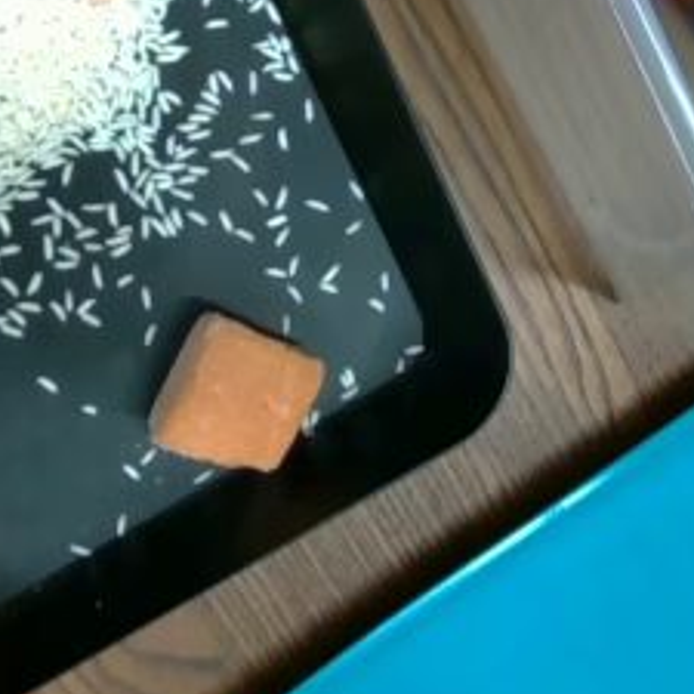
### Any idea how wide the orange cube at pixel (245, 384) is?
around 3.9 cm

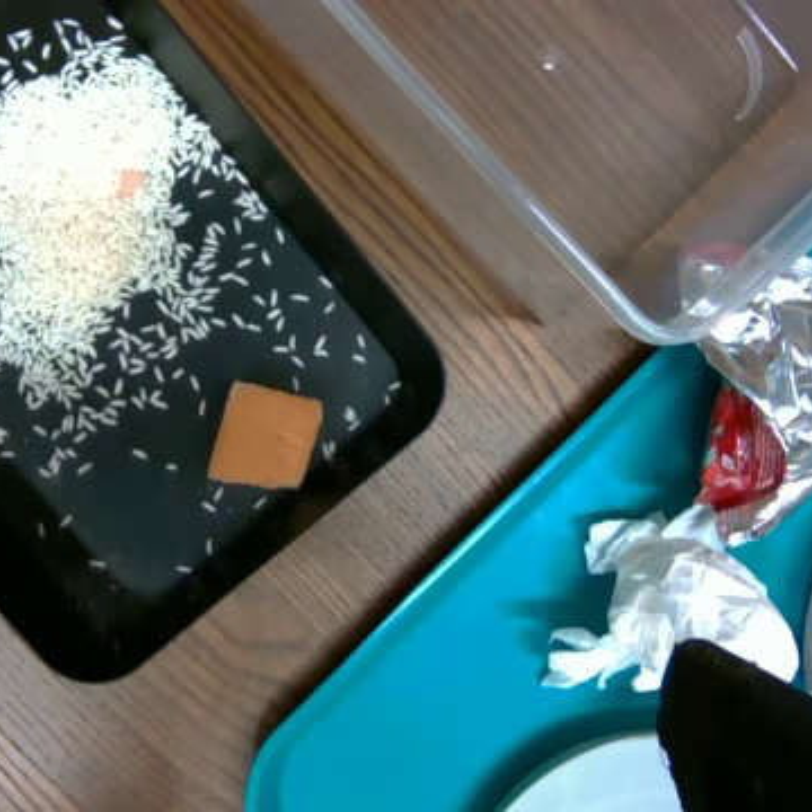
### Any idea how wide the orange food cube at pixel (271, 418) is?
around 3.7 cm

